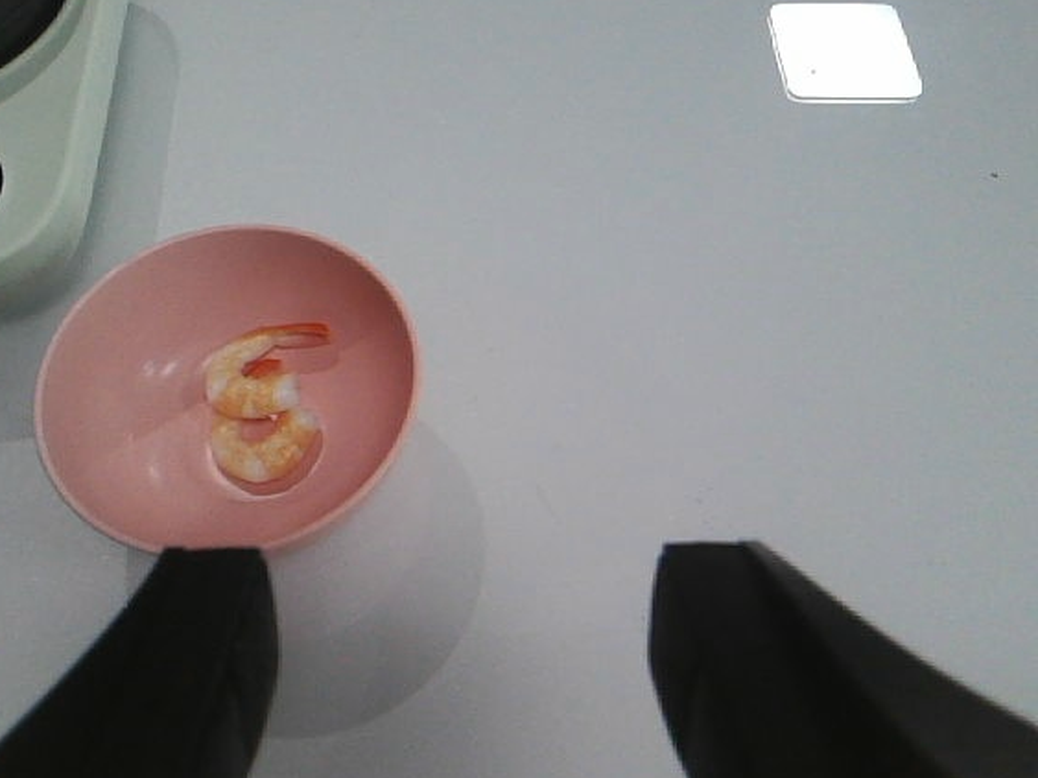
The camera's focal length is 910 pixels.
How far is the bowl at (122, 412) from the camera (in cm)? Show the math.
Physical size: about 13.2 cm
Edges: (37, 390), (416, 384)
Size in pixels = sqrt((416 - 37)^2 + (390 - 384)^2) = 379 px
Distance from the camera = focal length * physical size / size in pixels = 910 * 13.2 / 379 = 31.7 cm
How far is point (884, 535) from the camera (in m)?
0.35
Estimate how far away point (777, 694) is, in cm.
9.1
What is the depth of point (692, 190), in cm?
43.9
